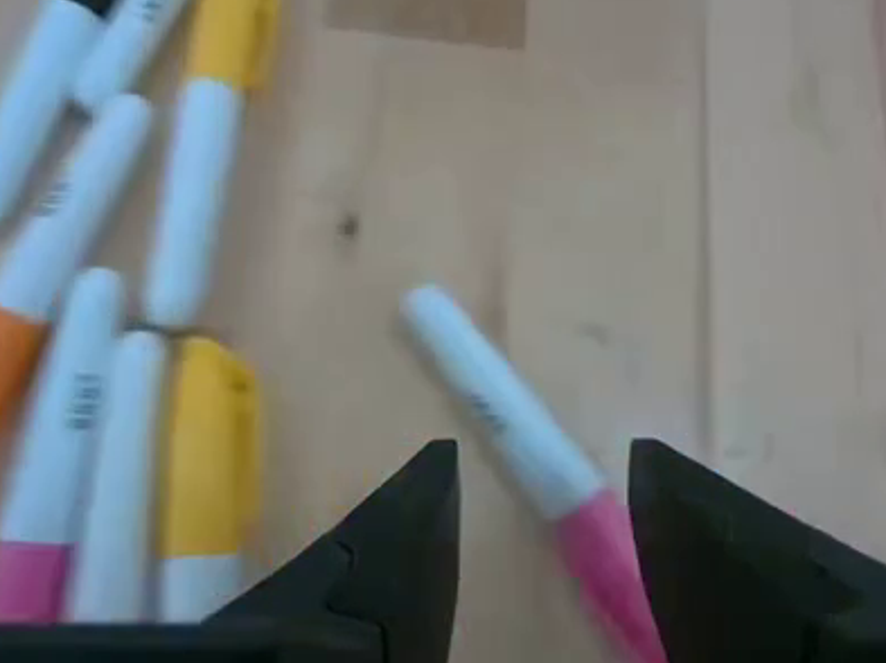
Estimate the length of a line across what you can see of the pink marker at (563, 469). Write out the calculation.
Physical span ~ 1.3 cm
Edges: (527, 493), (586, 455)
Span in the image = sqrt((586 - 527)**2 + (493 - 455)**2) = 70 px
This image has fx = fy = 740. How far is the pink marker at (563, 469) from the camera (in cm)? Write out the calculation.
Distance = focal length * physical span / span in the image = 740 * 1.3 / 70 = 13.7 cm
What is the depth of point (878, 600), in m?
0.060
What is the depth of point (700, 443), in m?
0.145
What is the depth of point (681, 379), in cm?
14.9
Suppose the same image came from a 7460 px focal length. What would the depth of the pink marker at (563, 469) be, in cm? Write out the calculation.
Distance = focal length * physical span / span in the image = 7460 * 1.3 / 70 = 138.5 cm
